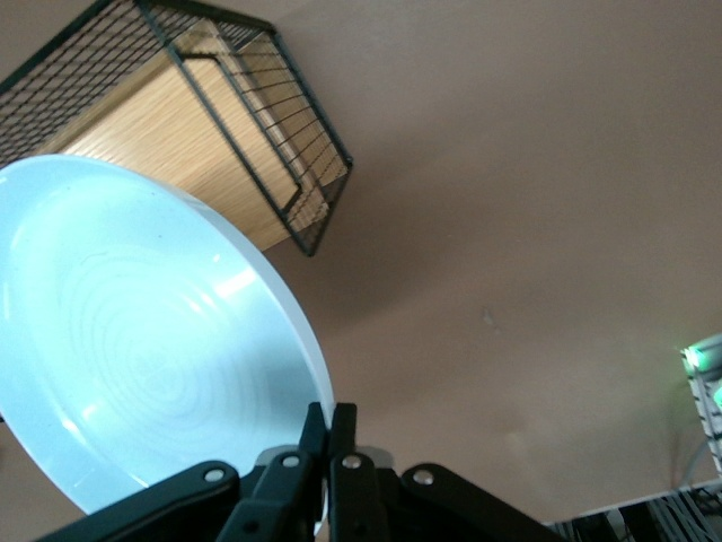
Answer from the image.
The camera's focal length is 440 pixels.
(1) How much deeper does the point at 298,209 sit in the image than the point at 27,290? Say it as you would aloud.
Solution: Five inches
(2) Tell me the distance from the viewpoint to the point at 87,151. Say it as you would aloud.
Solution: Thirteen inches
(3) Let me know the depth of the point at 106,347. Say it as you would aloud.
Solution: Eight inches
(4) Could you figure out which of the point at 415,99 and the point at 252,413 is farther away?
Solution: The point at 415,99
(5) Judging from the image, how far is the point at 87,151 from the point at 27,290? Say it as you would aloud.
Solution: Seven inches
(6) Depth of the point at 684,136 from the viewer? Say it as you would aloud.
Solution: Seventeen inches
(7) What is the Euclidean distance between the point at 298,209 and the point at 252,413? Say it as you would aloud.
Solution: Seven inches
